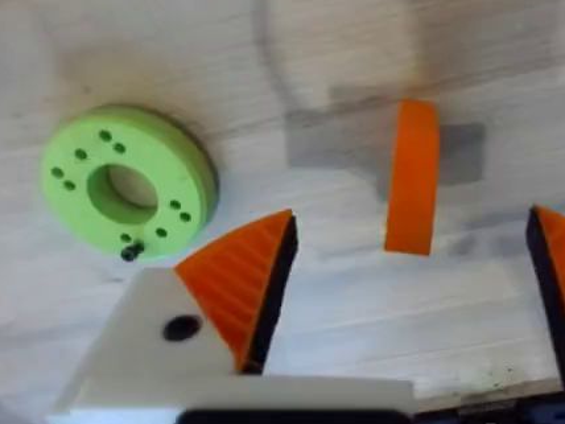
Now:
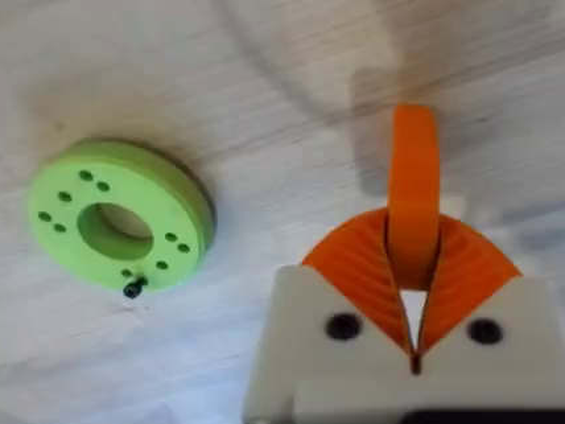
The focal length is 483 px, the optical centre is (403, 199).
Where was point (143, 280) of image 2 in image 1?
[140, 246]
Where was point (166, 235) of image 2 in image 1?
[171, 202]
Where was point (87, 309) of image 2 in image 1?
[77, 275]
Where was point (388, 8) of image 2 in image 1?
[403, 13]
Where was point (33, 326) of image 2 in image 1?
[19, 289]
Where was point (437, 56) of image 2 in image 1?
[442, 60]
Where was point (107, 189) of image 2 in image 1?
[123, 151]
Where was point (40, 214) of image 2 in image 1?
[53, 170]
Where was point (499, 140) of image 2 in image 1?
[490, 144]
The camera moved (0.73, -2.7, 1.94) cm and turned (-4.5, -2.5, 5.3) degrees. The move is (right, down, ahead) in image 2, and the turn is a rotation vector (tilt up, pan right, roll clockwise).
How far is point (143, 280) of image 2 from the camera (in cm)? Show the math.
Same point in image 1: (140, 246)
Lens distortion: small
Without the rotation = (140, 246) rotated by (4.5, 2.5, -5.3) degrees = (172, 230)
Parallax in y = 230 - 280 = -50 px
Pixels from centre = 230 - 199 = 31 px
Depth = (focal length * move down - pixels from centre * move ahead) / parallax = (483 * (-2.7) - 31 * 1.94) / (-50) = (-1304.1 - 60.14) / (-50) = -1364.24 / (-50) = 27.3 cm
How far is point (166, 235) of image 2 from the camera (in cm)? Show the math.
Same point in image 1: (171, 202)
Lens distortion: small
Without the rotation = (171, 202) rotated by (4.5, 2.5, -5.3) degrees = (196, 184)
Parallax in y = 184 - 235 = -51 px
Pixels from centre = 184 - 199 = -15 px
Depth = (focal length * move down - pixels from centre * move ahead) / parallax = (483 * (-2.7) - (-15) * 1.94) / (-51) = (-1304.1 - (-29.1)) / (-51) = -1275 / (-51) = 25.0 cm
